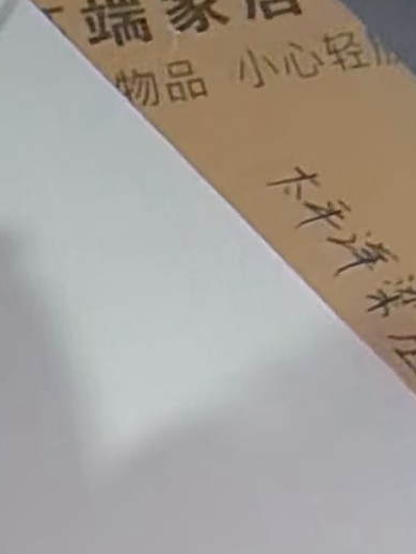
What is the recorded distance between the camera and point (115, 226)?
1.617 ft

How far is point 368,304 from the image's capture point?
492 millimetres

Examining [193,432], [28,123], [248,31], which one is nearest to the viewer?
[193,432]

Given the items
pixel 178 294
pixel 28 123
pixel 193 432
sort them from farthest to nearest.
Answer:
pixel 28 123
pixel 178 294
pixel 193 432

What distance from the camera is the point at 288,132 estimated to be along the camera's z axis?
1.793 ft

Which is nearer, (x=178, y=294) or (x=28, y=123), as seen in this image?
(x=178, y=294)

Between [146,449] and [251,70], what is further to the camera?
[251,70]

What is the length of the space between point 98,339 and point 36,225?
0.084 metres

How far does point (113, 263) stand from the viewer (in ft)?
1.586

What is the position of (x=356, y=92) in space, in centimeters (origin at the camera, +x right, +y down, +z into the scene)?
(10.1, -12.6, 56.5)

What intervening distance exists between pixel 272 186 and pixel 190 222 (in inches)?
2.76

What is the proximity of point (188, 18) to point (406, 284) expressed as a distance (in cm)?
25.1

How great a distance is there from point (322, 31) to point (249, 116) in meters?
0.087

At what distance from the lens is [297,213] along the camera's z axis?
0.521m

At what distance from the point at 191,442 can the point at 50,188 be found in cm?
18.6

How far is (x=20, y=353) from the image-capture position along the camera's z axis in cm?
47.3

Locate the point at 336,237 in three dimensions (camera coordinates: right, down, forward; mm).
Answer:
(80, -25, 515)

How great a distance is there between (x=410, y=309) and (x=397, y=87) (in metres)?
0.170

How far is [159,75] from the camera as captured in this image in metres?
0.563

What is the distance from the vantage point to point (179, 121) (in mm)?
558

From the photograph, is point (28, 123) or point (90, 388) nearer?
point (90, 388)

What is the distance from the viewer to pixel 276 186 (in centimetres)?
52.6

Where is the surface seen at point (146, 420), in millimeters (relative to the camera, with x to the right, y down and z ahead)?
(-34, 78, 441)
